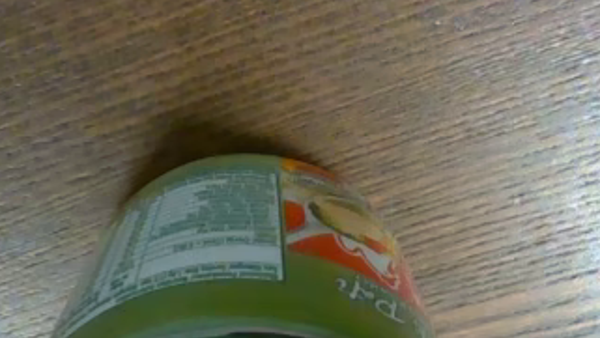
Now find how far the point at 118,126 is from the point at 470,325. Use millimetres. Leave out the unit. 91
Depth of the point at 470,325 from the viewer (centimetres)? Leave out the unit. 14.2
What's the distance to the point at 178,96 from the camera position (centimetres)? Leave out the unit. 11.8
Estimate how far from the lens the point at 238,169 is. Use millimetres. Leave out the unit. 110
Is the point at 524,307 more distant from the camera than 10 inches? No
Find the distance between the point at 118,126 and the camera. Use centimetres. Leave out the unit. 12.0
